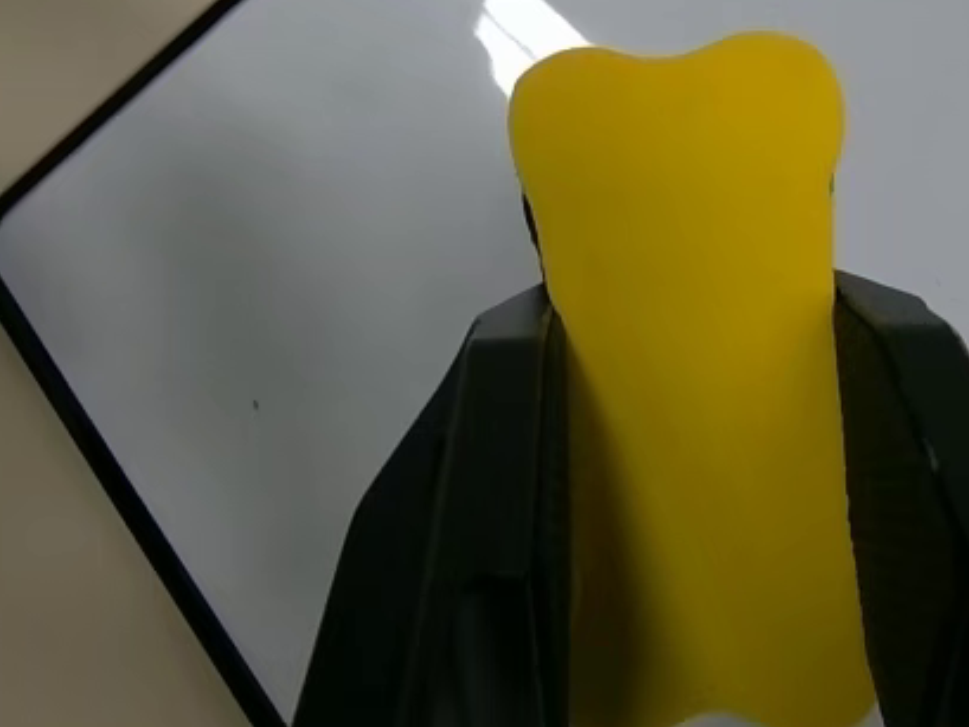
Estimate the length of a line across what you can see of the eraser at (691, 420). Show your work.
Physical span ≈ 6.4 cm
Edge pixels: (672, 54), (707, 712)
Span in pixels = √((707 − 672)² + (712 − 54)²) = 659 px
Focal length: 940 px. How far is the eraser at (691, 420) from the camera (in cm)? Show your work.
Distance from the camera = focal length × physical span / span in pixels = 940 × 6.4 / 659 = 9.1 cm
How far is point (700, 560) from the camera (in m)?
0.086
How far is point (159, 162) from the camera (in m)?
0.181
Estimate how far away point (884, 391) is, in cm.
7.7
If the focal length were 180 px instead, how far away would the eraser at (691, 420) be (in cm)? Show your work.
Distance from the camera = focal length × physical span / span in pixels = 180 × 6.4 / 659 = 1.7 cm
